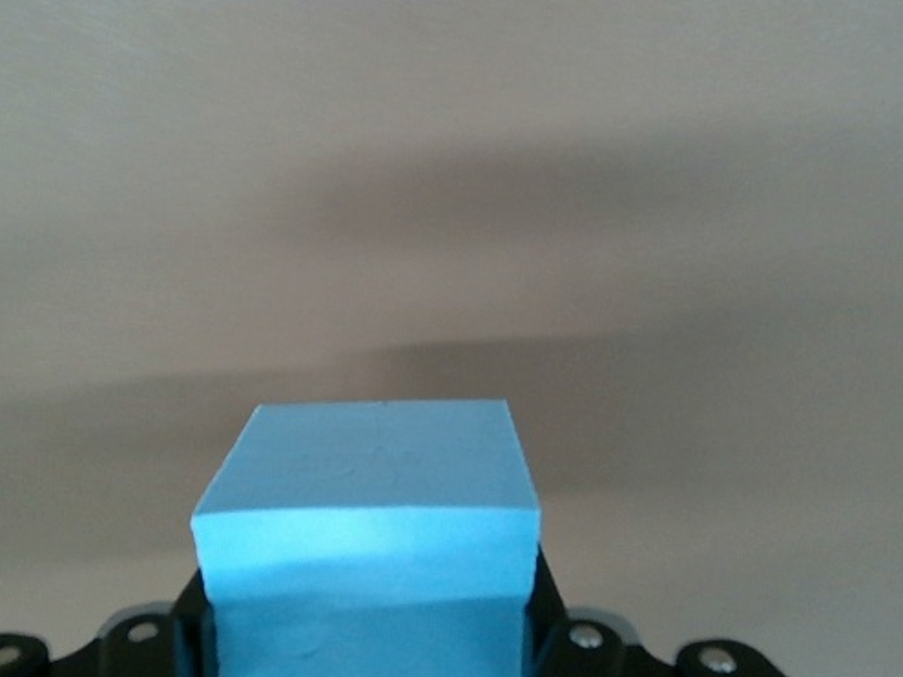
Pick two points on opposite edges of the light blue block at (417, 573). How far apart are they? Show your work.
Actual span ≈ 5.8 cm
Endpoints: (203, 573), (533, 573)
Span in the image = 533 - 203 = 330 px
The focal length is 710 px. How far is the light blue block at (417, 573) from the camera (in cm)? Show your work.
Depth = focal length * actual span / span in the image = 710 * 5.8 / 330 = 12.5 cm
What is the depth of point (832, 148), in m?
0.25
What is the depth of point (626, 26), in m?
0.23
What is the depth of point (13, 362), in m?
0.24
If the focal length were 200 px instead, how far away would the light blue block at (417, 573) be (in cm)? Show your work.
Depth = focal length * actual span / span in the image = 200 * 5.8 / 330 = 3.5 cm
